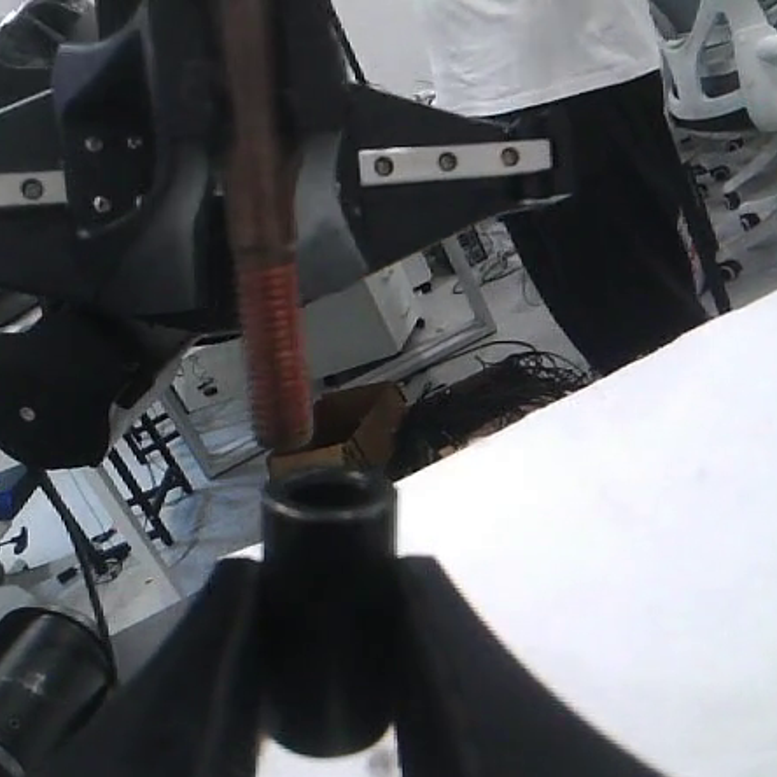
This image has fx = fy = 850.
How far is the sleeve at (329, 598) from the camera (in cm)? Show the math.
Actual size ≈ 3.6 cm
Endpoints: (329, 468), (329, 756)
Apparent size = 756 − 468 = 288 px
Depth = focal length × actual size ÷ apparent size = 850 × 3.6 ÷ 288 = 10.6 cm
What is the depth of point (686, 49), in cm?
230.7
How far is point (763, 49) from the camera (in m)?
2.179
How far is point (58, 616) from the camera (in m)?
0.460
